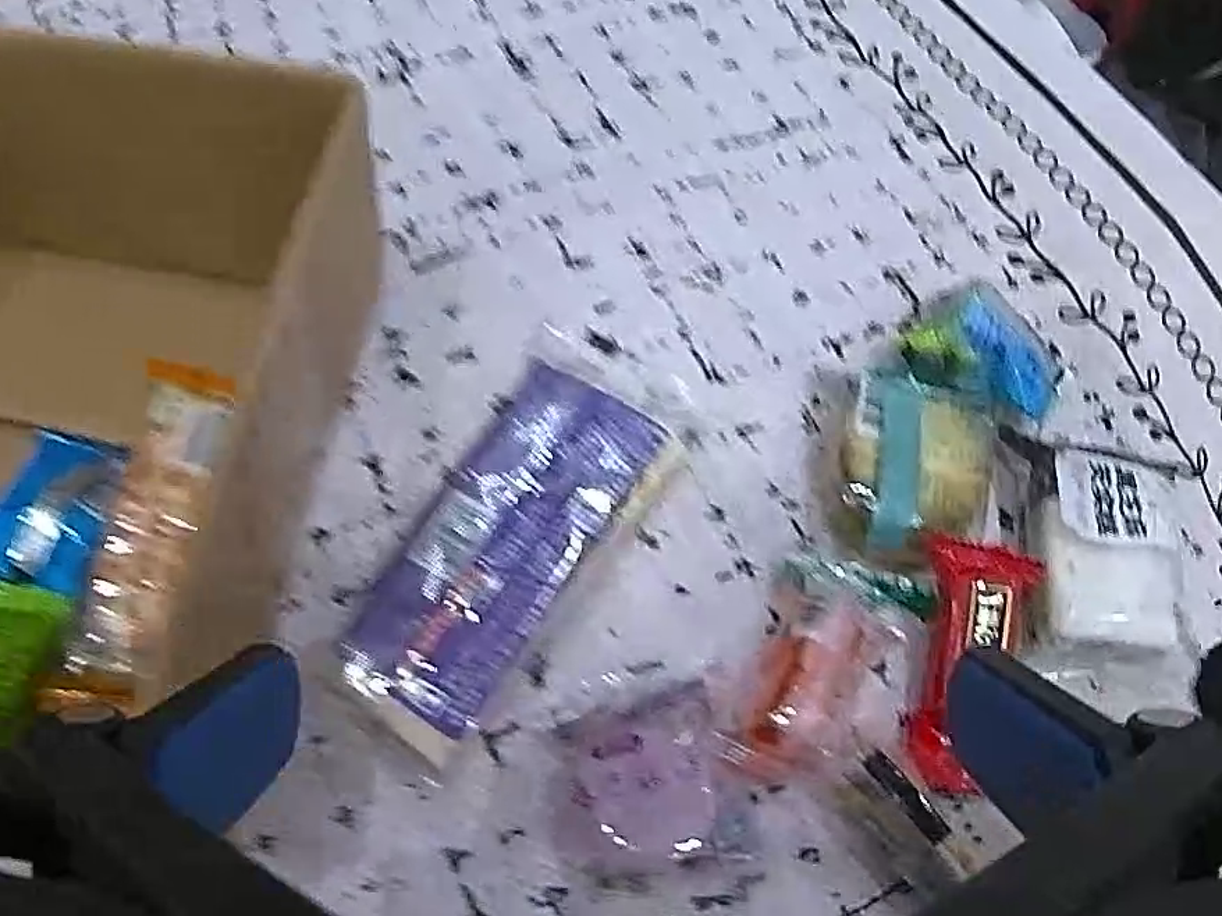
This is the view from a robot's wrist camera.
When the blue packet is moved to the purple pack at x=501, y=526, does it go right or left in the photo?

left

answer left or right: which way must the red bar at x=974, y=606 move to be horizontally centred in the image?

left

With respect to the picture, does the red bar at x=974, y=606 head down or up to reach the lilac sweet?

down

